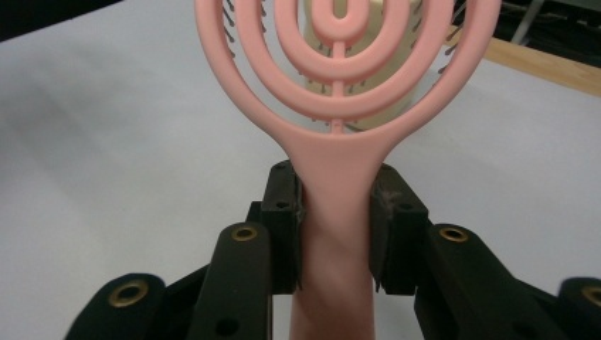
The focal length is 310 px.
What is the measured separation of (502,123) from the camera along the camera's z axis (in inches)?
10.57

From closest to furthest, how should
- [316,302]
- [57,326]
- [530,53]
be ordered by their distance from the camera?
[316,302] → [57,326] → [530,53]

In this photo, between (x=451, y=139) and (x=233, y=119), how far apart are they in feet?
0.627

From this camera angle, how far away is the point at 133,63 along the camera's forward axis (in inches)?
13.73

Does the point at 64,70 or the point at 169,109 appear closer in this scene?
the point at 169,109

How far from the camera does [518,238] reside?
0.656 feet

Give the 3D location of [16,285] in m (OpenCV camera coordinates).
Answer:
(-0.176, 0.072, 0.191)

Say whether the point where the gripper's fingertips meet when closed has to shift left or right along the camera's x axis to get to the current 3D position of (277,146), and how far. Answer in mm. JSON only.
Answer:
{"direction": "left", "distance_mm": 28}

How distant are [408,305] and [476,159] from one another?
0.441 ft

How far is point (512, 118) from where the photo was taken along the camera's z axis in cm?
27.3

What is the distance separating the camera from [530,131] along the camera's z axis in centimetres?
26.3

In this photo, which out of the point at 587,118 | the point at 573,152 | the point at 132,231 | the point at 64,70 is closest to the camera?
the point at 132,231

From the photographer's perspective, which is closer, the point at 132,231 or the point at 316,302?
the point at 316,302

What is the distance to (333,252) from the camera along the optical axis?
0.078m

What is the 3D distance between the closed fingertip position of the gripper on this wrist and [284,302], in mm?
99

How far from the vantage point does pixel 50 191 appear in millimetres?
236

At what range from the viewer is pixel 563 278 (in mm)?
183

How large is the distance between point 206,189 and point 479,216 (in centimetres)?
19.7

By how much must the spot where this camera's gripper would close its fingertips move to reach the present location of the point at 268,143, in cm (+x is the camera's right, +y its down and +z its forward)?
(-3.5, -2.8, 14.9)

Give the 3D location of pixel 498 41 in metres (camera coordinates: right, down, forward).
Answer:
(0.256, -0.165, 0.395)

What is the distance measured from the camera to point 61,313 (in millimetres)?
179

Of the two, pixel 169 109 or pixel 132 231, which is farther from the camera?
pixel 169 109

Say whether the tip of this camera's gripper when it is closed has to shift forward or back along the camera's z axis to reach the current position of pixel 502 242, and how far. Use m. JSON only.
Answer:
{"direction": "forward", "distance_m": 0.086}

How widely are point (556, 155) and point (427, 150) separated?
0.101m

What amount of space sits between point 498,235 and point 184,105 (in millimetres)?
281

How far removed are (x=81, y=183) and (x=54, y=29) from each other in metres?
0.303

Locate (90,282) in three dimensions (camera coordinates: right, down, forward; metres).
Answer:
(-0.131, 0.070, 0.190)
